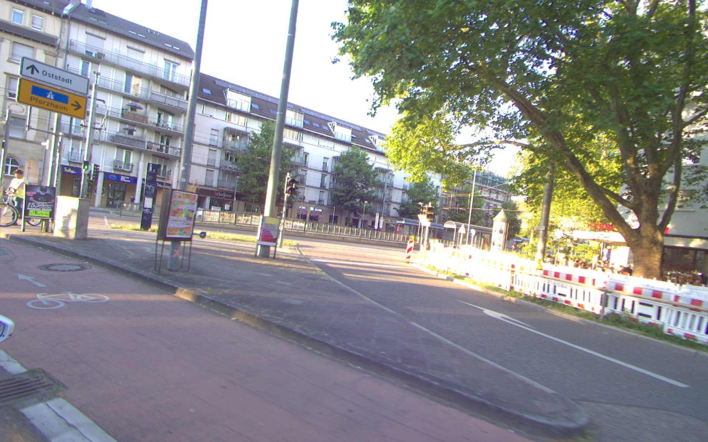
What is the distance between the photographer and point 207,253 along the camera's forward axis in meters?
10.4

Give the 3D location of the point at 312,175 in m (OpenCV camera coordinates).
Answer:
(-7.20, -8.76, 60.14)

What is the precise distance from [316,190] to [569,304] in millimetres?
52685

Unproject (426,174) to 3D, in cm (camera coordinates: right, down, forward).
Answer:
(372, -285, 1912)

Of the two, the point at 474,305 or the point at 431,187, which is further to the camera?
the point at 431,187

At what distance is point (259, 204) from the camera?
181ft

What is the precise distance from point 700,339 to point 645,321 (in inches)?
44.2

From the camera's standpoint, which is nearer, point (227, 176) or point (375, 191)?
point (227, 176)

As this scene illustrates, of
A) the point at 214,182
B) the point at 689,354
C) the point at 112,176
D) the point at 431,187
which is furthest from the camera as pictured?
the point at 431,187

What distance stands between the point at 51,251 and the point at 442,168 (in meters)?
19.8

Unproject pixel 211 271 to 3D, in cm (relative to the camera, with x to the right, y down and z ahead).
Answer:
(-304, 82, 771)

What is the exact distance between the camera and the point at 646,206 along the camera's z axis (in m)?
14.5

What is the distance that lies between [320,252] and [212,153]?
1551 inches

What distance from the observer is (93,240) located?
9.80 metres

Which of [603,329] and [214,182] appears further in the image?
[214,182]

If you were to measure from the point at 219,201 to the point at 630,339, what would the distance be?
2029 inches

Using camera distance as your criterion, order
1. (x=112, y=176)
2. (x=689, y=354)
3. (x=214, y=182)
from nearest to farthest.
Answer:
(x=689, y=354)
(x=112, y=176)
(x=214, y=182)

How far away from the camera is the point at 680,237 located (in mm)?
21343

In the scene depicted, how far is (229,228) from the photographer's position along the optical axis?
27.7m

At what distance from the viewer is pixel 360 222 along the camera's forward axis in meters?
66.6

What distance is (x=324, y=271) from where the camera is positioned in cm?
1143

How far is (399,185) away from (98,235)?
207ft

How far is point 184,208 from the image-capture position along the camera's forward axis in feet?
23.1
